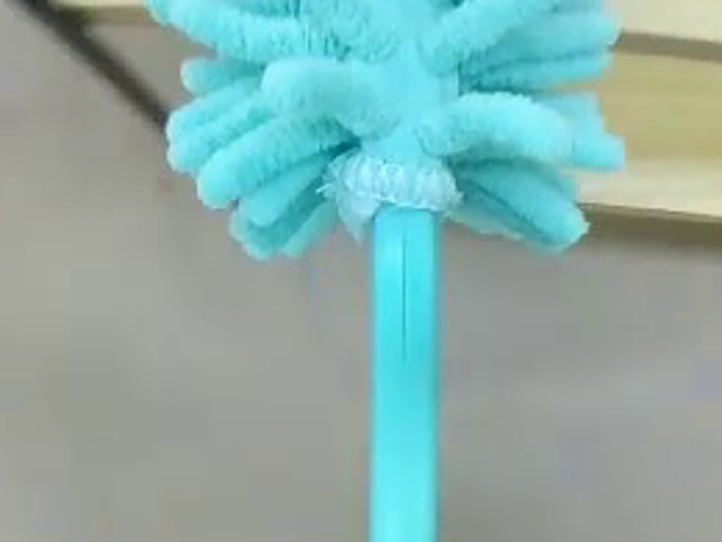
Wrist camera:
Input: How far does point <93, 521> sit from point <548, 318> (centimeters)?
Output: 29.3
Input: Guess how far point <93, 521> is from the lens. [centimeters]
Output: 57.1
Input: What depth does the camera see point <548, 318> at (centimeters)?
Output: 55.8
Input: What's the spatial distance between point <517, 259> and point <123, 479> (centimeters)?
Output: 26.3
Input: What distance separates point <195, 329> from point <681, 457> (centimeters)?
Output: 28.9
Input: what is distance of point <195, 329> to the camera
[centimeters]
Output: 58.0
